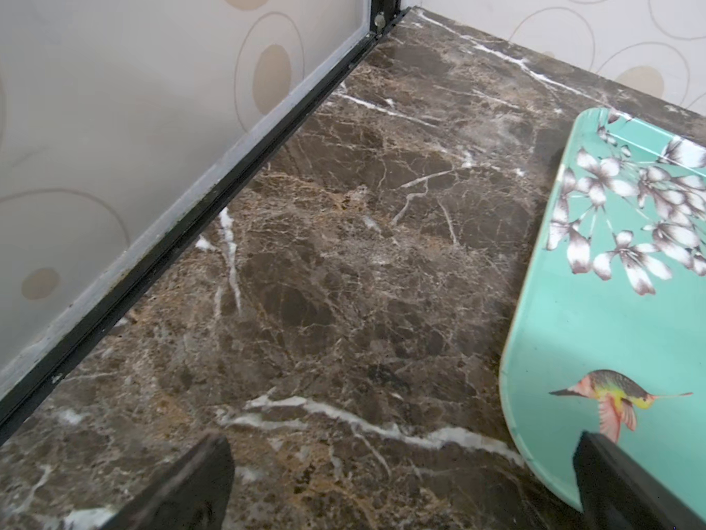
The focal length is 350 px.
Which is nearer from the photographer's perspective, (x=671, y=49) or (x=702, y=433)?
(x=702, y=433)

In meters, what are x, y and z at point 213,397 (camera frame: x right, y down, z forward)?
(-0.063, 0.057, 0.175)

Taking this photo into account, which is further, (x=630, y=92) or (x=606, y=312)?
(x=630, y=92)

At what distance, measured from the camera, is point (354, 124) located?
27.9 centimetres

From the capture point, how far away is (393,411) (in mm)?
170

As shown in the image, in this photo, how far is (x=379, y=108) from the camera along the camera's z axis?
0.292 metres

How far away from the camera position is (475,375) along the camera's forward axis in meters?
0.179

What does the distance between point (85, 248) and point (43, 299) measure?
3.2 centimetres

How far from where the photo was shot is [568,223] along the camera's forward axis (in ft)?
0.752

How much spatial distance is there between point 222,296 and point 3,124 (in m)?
0.115

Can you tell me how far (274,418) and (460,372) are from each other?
0.094m

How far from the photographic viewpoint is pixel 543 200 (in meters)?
0.245

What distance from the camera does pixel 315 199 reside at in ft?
0.782

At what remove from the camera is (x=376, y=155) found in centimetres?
26.3

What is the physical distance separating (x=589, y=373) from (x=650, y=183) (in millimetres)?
185

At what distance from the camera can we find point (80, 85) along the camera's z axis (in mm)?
198

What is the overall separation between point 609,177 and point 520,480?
0.232 metres

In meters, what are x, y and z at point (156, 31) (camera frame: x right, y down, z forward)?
(-0.112, -0.127, 0.219)

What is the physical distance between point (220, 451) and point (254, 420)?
77mm

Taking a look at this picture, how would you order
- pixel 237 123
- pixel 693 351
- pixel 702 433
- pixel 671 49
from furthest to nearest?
pixel 671 49
pixel 237 123
pixel 693 351
pixel 702 433

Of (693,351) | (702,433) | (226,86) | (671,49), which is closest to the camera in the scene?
(702,433)

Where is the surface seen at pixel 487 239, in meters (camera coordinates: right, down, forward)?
(0.092, -0.016, 0.225)

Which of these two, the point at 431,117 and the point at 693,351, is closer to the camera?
the point at 693,351
